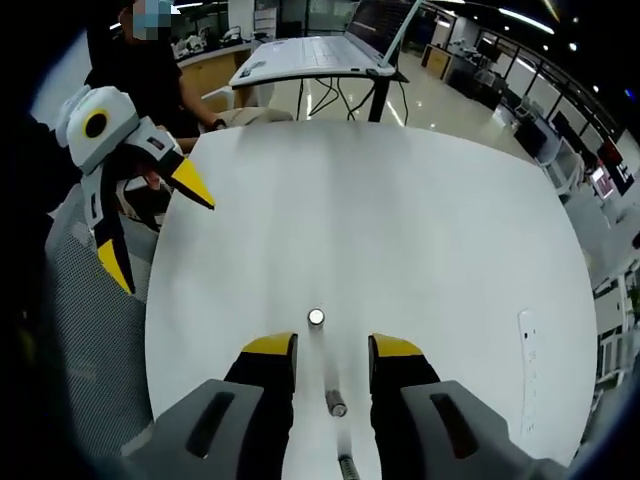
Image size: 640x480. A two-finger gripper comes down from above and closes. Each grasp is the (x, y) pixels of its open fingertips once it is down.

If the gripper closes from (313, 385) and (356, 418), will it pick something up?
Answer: Yes

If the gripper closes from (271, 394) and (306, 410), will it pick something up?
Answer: No

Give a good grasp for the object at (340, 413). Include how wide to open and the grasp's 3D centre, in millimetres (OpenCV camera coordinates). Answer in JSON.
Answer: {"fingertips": [[315, 400], [354, 402]], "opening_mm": 37, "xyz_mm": [7, 149, 161]}

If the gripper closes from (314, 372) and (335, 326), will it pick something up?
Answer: No

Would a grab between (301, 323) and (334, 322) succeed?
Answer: Yes

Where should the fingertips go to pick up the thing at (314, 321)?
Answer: [[299, 314], [334, 321]]

